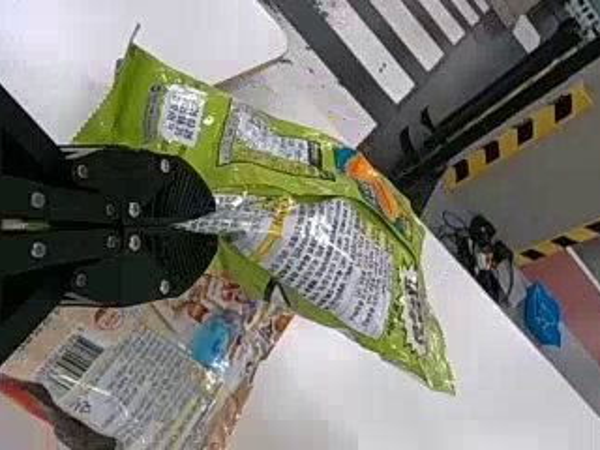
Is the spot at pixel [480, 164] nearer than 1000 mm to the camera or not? Nope.
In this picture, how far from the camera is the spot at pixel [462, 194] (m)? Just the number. 2.190
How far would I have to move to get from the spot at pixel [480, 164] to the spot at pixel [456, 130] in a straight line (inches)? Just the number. 8.7
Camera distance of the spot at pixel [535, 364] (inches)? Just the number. 24.6
